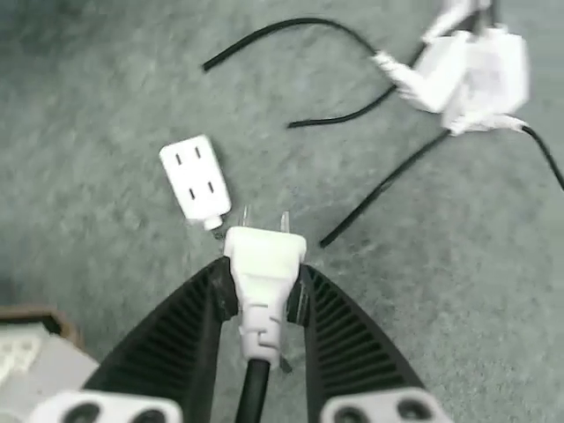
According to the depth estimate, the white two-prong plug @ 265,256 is 12.7 cm from the camera.
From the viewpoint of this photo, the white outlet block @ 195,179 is 24.3 cm away.
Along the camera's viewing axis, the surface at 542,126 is 34.3 cm out.
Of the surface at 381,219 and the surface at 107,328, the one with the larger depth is the surface at 381,219.
